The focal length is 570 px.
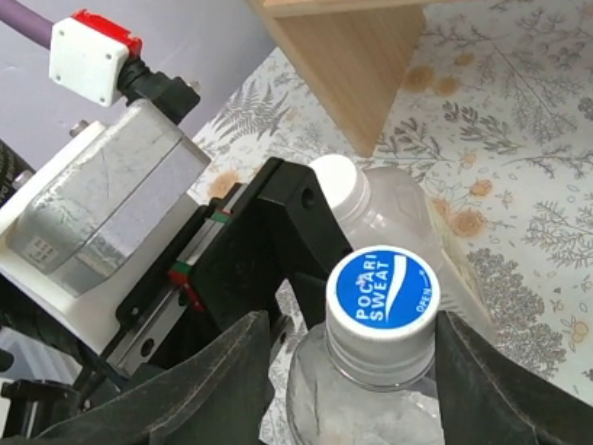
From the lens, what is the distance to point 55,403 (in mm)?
504

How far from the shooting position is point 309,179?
0.207 metres

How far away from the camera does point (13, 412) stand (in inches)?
18.90

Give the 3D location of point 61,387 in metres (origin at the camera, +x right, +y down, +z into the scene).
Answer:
(-0.205, 0.146, 0.513)

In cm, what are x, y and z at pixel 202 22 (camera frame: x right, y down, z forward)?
(-12.1, -26.1, 77.3)

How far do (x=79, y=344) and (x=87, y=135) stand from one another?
4.31 inches

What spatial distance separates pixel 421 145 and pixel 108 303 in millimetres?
468

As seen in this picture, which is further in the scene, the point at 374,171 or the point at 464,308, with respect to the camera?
the point at 464,308

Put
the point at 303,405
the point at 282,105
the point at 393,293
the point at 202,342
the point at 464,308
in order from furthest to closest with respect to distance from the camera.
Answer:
the point at 282,105, the point at 464,308, the point at 202,342, the point at 303,405, the point at 393,293

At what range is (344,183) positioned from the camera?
1.007 ft

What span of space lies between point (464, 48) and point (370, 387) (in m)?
0.553

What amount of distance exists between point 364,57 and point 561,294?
1.002 ft

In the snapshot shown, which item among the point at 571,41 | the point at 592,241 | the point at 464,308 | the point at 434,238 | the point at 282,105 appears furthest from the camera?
the point at 282,105

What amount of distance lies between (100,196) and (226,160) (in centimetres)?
61.4

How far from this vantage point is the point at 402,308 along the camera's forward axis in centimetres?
14.0

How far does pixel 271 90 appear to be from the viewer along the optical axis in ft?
2.512

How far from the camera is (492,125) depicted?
1.828 ft

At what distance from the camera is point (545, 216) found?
480 mm

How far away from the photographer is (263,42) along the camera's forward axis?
83.7 centimetres

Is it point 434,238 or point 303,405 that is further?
point 434,238

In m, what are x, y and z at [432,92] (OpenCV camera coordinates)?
(0.150, -0.143, 0.619)

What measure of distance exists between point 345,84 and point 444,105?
0.380 feet

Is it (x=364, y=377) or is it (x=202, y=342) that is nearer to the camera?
(x=364, y=377)
